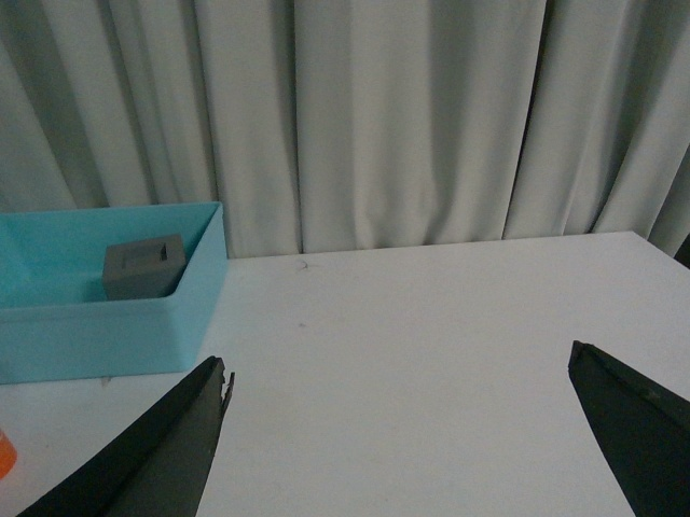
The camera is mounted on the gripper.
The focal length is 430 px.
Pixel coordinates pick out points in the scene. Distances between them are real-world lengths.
The direct distance between the point at (x=197, y=250) and the point at (x=497, y=424) works out to 0.356 m.
The straight-line distance between the point at (x=452, y=51) and the point at (x=477, y=147) is 0.130 m.
Comparing the point at (x=497, y=424) with the point at (x=452, y=51), the object at greater depth is the point at (x=452, y=51).
The z-distance from the camera to the point at (x=344, y=304) is 0.558 m.
